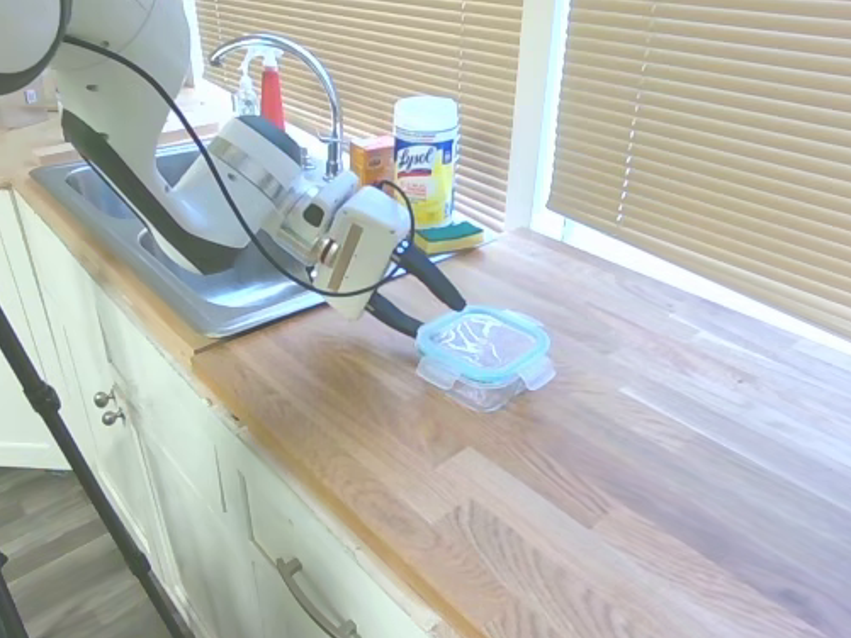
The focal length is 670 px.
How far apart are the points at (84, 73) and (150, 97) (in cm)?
5.2
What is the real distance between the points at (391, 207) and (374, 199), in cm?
2.1
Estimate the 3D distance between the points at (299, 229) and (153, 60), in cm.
28.5
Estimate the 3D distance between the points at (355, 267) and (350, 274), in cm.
1.7
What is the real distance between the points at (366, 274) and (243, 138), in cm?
20.7
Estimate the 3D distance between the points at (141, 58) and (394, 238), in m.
0.313
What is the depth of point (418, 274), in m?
0.750
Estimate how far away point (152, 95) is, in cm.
53.2
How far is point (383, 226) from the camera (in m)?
0.717
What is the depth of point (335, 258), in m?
0.803
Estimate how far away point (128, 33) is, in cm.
47.9
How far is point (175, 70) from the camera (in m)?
0.536
